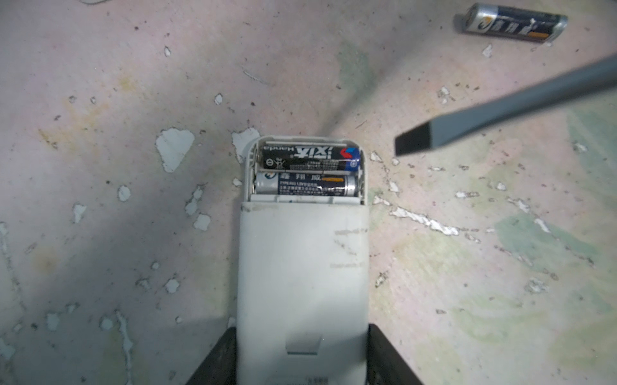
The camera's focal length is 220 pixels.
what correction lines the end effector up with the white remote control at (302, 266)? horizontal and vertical 0.002m right; 0.030m up.
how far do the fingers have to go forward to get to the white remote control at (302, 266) 0.006m.
